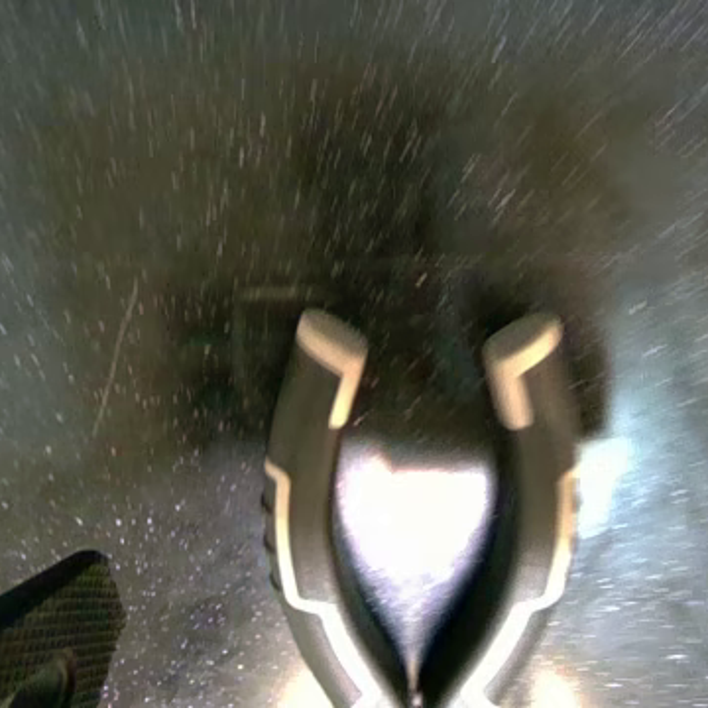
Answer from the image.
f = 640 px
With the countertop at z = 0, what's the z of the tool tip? 36 mm.
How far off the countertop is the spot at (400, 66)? 0 mm.
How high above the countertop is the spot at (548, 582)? 16 mm.
